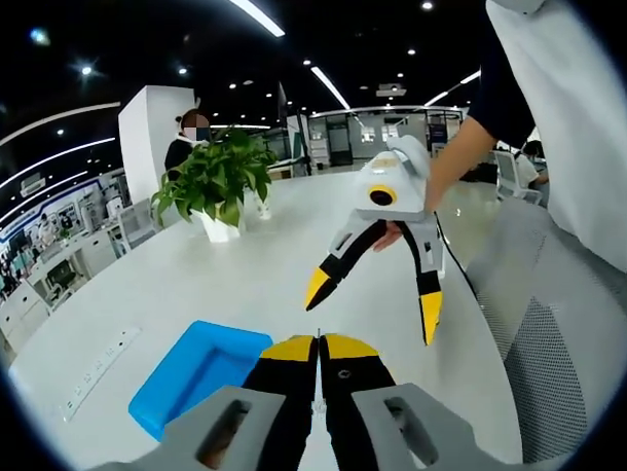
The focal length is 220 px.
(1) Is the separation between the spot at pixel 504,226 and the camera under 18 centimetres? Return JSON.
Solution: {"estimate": false}
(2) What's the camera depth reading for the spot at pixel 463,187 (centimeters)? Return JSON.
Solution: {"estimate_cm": 398}
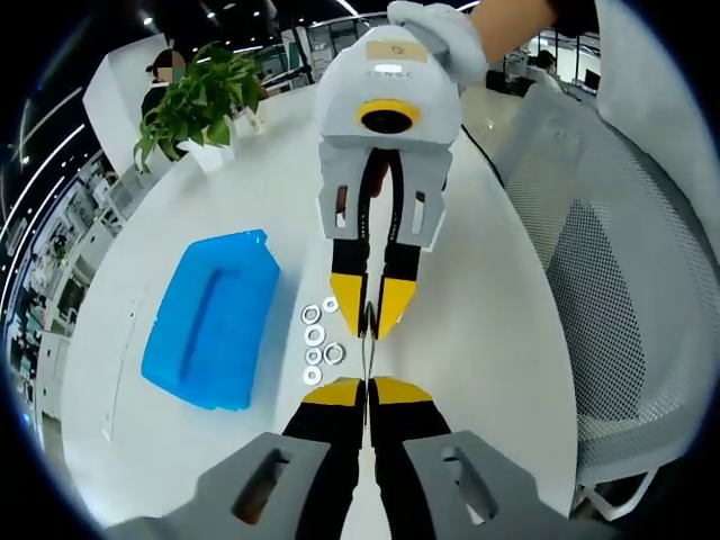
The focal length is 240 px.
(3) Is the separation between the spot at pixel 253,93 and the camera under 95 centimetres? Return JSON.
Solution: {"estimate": true}
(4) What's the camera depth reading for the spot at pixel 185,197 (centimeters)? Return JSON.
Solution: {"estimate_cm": 47}
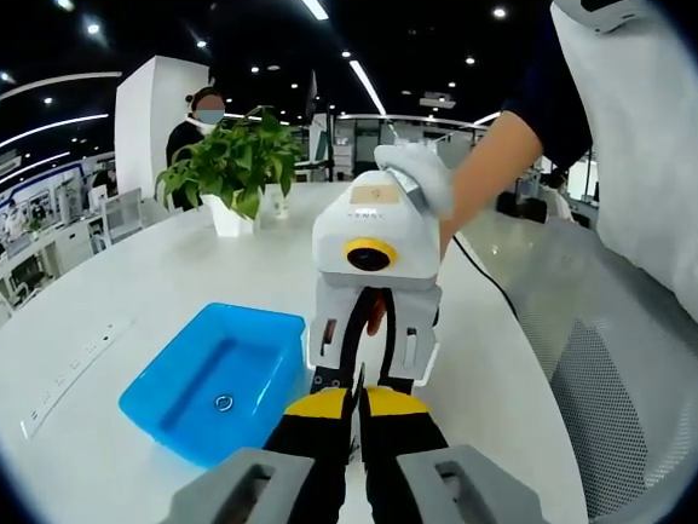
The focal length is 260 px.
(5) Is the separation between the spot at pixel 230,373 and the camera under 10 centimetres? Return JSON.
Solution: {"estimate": false}
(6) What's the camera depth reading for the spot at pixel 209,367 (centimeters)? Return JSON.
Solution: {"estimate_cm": 23}
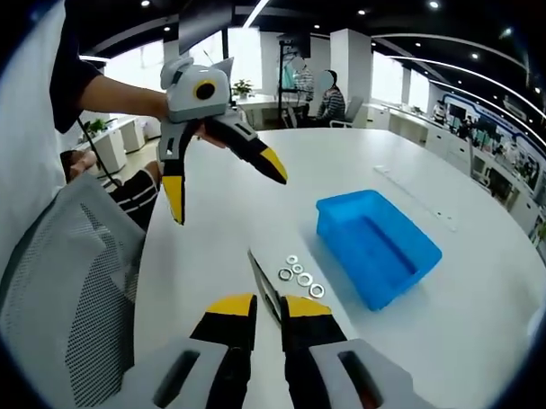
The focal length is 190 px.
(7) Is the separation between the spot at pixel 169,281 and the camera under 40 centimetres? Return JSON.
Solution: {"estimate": true}
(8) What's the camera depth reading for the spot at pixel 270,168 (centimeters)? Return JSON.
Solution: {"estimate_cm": 23}
